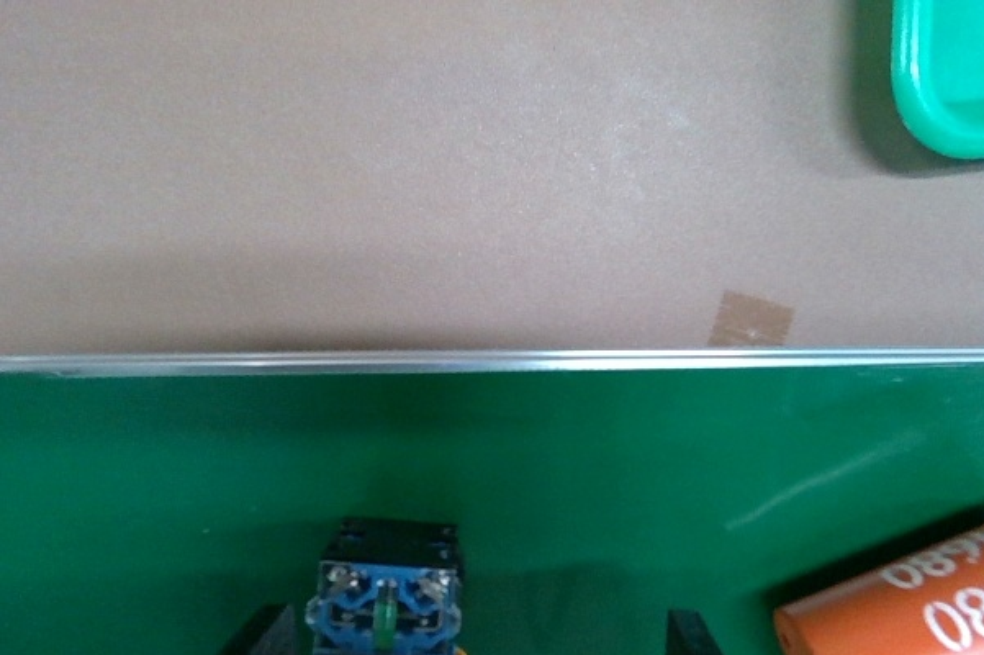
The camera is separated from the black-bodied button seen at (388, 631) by 15.0 cm.
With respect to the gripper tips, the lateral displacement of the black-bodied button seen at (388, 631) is 2.2 cm left.
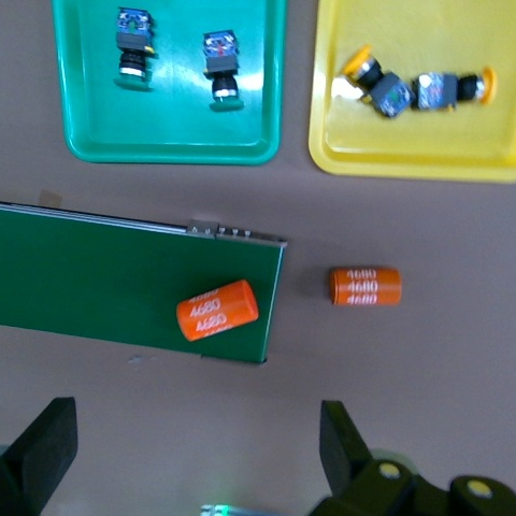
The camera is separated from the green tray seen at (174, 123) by 49.8 cm.
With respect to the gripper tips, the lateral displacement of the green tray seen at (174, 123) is 5.2 cm left.
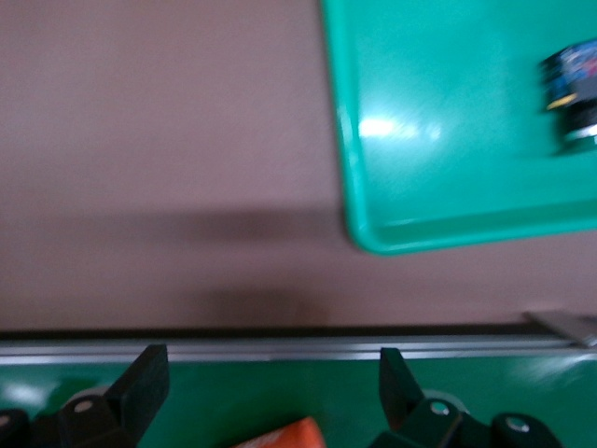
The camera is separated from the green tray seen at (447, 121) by 29.2 cm.
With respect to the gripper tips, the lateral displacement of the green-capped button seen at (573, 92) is 21.1 cm right.
